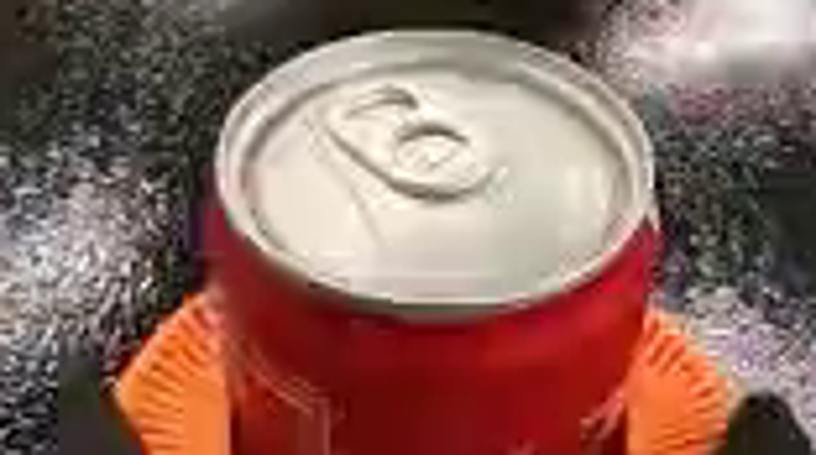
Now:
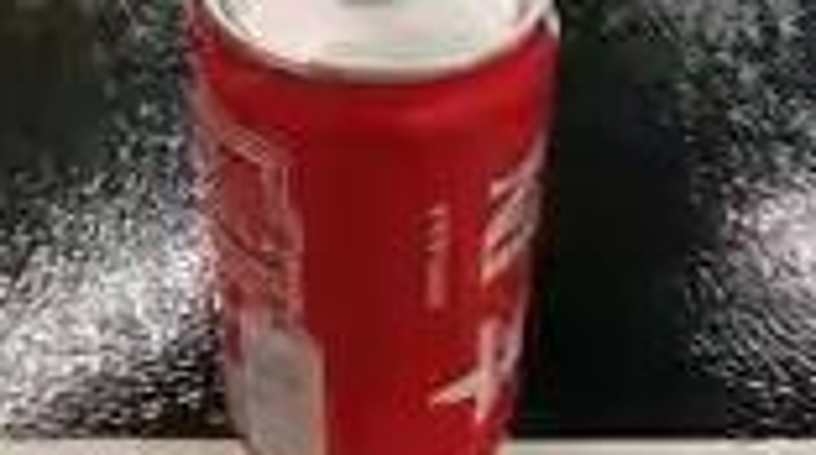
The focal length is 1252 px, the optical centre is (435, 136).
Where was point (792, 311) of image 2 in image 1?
out of view
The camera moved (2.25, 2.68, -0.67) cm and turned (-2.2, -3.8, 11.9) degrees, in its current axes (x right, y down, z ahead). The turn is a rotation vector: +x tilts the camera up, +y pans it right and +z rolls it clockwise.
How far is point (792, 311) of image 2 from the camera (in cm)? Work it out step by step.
Same point in image 1: out of view, so can't triangulate
Estimated depth ~ 28.5 cm
